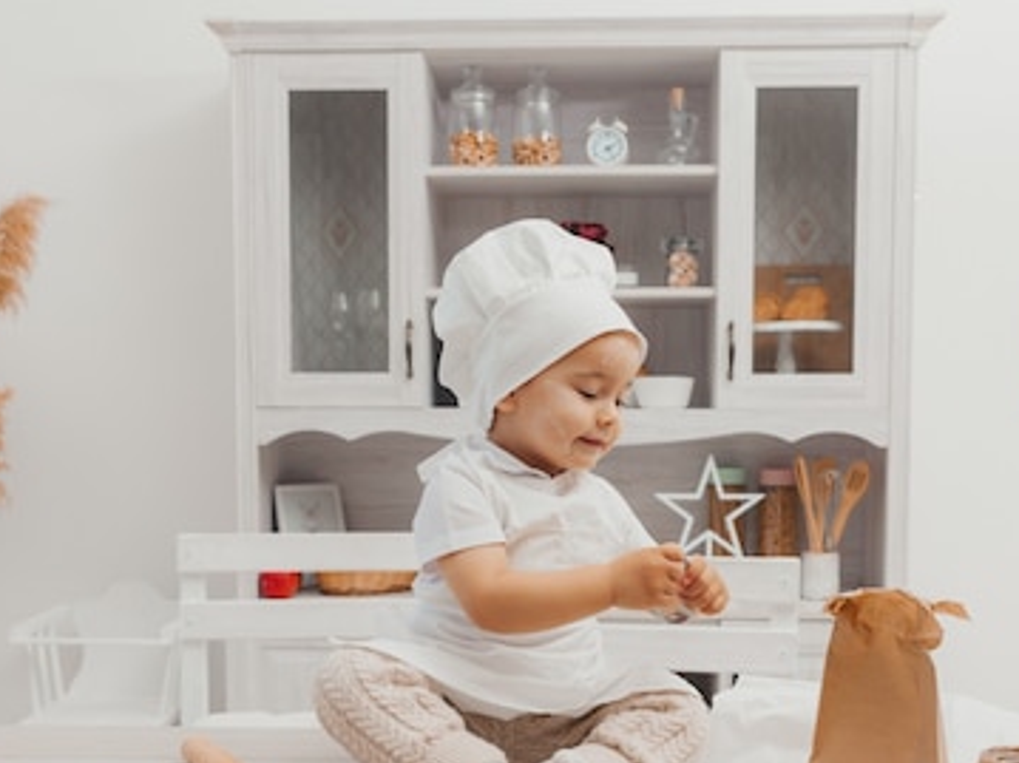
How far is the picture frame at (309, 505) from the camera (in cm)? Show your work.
Edge pixels: (273, 508), (344, 508)
True size ≈ 15.1 cm
Size in the image = 344 - 273 = 71 px
Focal length ≈ 1300 px
Distance from the camera = focal length * true size / size in the image = 1300 * 15.1 / 71 = 276.5 cm
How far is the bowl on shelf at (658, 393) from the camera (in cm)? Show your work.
Edge pixels: (632, 391), (693, 392)
True size ≈ 12.2 cm
Size in the image = sqrt((693 - 632)^2 + (392 - 391)^2) = 61 px
Distance from the camera = focal length * true size / size in the image = 1300 * 12.2 / 61 = 260.0 cm
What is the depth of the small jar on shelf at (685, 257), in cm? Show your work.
Edge pixels: (683, 234), (683, 288)
True size ≈ 11.0 cm
Size in the image = 288 - 234 = 54 px
Distance from the camera = focal length * true size / size in the image = 1300 * 11.0 / 54 = 264.8 cm
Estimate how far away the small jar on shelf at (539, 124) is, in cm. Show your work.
Edge pixels: (537, 71), (536, 166)
True size ≈ 19.0 cm
Size in the image = sqrt((537 - 536)^2 + (166 - 71)^2) = 95 px
Distance from the camera = focal length * true size / size in the image = 1300 * 19.0 / 95 = 260.0 cm
